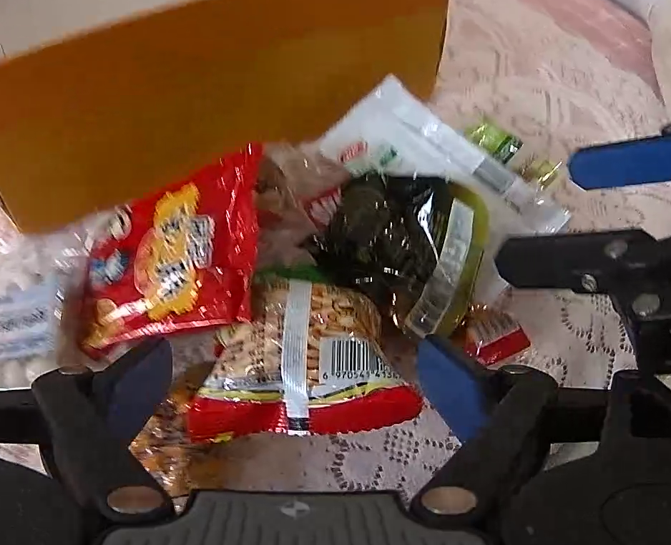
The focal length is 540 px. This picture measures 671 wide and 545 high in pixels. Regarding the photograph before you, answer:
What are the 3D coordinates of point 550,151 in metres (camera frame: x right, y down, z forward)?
(0.154, -0.082, 0.350)

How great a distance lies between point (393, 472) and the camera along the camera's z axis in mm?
218

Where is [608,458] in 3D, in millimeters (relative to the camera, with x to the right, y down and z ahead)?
(39, 27, 67)

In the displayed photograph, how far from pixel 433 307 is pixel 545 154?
18.9cm

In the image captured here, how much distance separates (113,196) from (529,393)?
232 mm

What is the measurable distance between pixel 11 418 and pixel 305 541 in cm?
6.0

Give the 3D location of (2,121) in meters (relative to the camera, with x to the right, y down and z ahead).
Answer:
(-0.143, -0.062, 0.190)

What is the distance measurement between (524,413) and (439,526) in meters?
0.031

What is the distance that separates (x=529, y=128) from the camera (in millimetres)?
364

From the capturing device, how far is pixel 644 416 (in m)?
0.082

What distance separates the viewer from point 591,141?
1.190 ft

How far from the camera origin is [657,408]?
3.14 inches

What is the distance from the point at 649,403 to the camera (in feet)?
0.267

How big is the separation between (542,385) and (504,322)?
161mm

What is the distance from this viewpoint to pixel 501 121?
1.204ft

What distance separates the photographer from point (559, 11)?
495mm

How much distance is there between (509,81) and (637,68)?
17.1 cm

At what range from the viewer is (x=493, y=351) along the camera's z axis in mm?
241
